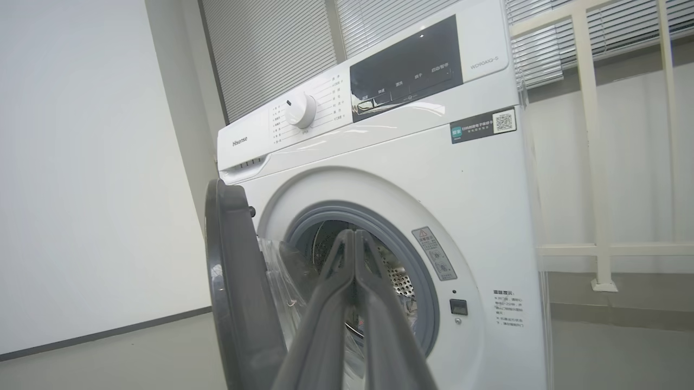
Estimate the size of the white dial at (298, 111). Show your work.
True size ≈ 5.3 cm
Edge pixels: (293, 124), (306, 95)
Size in the image = √((306 − 293)² + (124 − 95)²) = 32 px
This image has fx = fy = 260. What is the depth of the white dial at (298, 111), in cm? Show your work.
Distance from the camera = focal length × true size / size in the image = 260 × 5.3 / 32 = 43.1 cm
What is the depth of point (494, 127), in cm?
27.8
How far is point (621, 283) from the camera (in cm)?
79.4
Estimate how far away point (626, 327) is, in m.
0.747
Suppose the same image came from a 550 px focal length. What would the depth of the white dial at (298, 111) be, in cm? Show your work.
Distance from the camera = focal length × true size / size in the image = 550 × 5.3 / 32 = 91.1 cm
